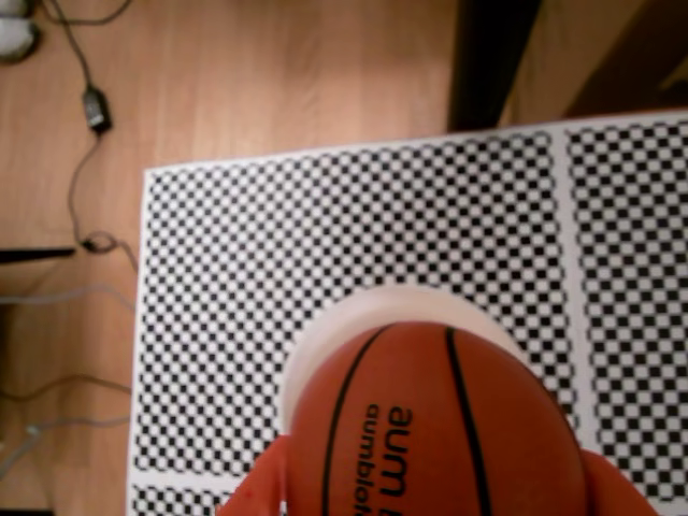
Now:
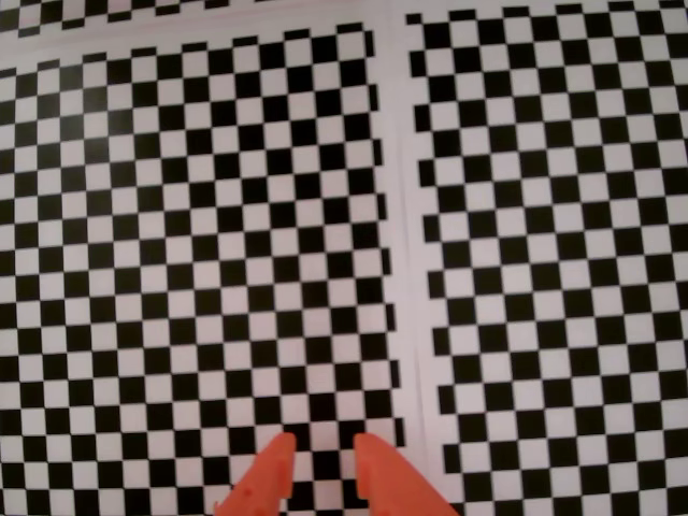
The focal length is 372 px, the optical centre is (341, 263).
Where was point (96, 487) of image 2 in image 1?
out of view
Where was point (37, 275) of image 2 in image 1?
out of view
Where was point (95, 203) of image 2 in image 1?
out of view
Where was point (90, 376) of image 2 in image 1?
out of view
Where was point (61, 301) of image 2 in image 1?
out of view
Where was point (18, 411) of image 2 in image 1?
out of view
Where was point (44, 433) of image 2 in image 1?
out of view
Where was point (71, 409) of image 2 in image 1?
out of view
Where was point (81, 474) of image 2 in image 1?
out of view
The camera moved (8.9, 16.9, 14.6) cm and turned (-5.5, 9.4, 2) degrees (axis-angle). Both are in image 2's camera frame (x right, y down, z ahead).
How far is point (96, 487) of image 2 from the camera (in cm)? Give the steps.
Same point in image 1: out of view, so can't triangulate
Depth ~ 8.9 cm
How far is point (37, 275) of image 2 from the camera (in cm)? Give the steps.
Same point in image 1: out of view, so can't triangulate
Depth ~ 9.0 cm
